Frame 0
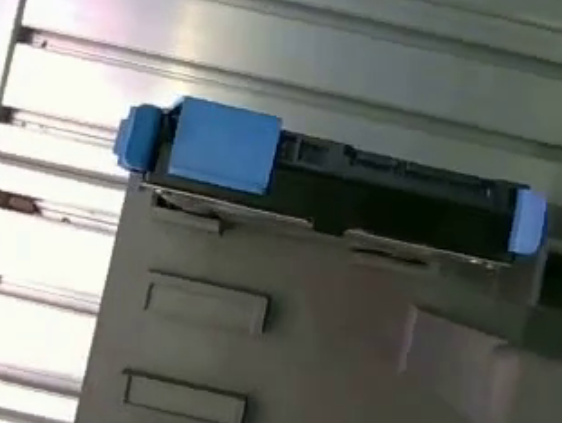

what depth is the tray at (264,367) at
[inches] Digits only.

13.1

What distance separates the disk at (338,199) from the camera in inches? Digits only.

7.4

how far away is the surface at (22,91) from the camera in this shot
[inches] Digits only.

13.3

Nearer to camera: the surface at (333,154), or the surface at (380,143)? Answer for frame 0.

surface at (333,154)

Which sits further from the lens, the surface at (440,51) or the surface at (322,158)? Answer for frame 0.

surface at (440,51)

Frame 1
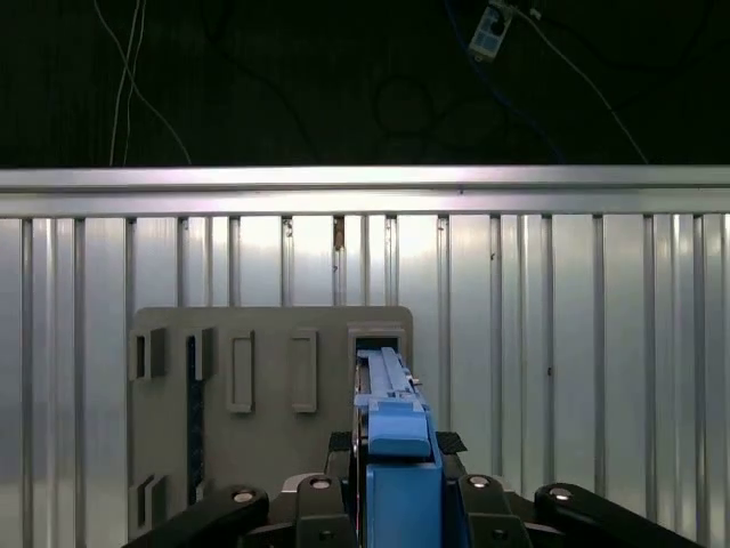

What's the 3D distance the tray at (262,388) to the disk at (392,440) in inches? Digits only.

8.9

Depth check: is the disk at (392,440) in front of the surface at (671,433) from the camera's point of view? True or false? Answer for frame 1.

True.

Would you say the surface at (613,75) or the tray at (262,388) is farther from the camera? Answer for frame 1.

surface at (613,75)

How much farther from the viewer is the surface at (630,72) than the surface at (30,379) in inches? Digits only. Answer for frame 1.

32.2

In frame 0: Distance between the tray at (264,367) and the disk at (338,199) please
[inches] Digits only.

6.4

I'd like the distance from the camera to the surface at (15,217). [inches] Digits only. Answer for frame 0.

13.3

